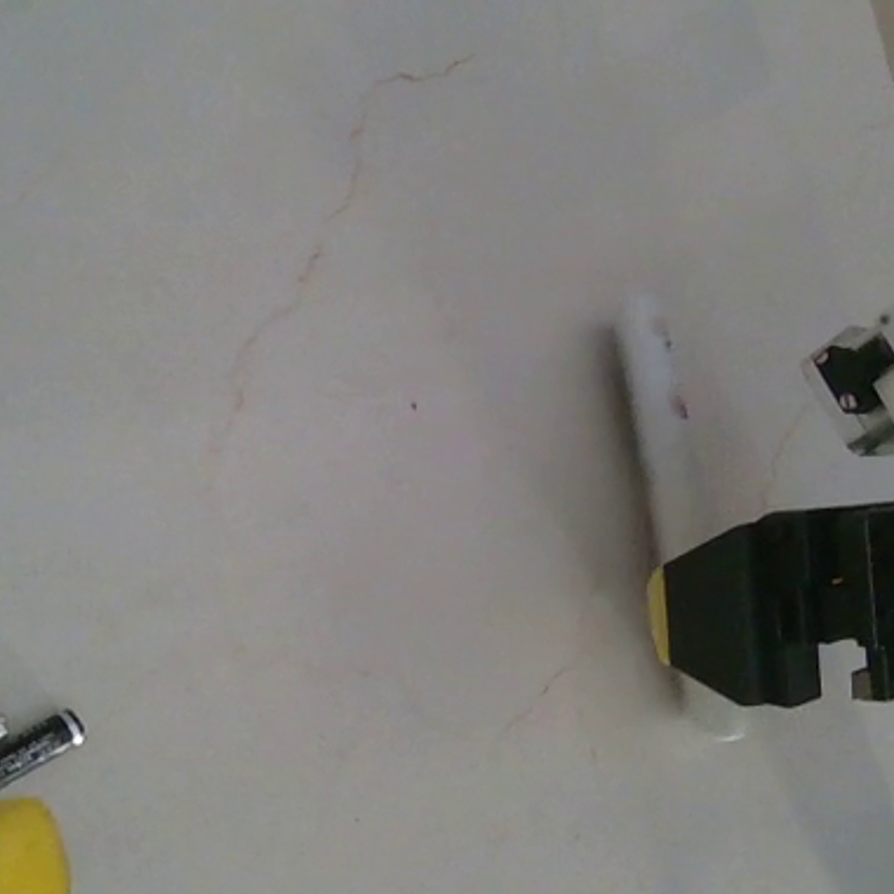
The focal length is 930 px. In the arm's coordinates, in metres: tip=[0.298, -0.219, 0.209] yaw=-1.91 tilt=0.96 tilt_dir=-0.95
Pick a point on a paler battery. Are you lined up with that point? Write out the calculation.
Paler battery: at (55, 735)
Where the gripper would land if lowered vertically: (32, 801)
Gap right in the picture ≈ 0.002 m
Gap up in the picture ≈ 0.016 m
Picture right, in the arm's axes = (cos(yaw), sin(yaw)) = (cos(-1.91), sin(-1.91)) = (-0.333, -0.943)
Picture up, in the arm's axes = (-sin(yaw), cos(yaw)) = (0.943, -0.333)
Move = gap right * picture right + gap up * picture up = 0.002 * (-0.333, -0.943) + 0.016 * (0.943, -0.333) = (0.014, -0.007) m
New position = tip + move = (0.298, -0.219) + (0.014, -0.007) = (0.312, -0.226) m
Distance to move = sqrt(0.014^2 + (-0.007)^2) = 0.016 m
Lined up (within 0.02 m)? 0.016 < 0.02, so yes
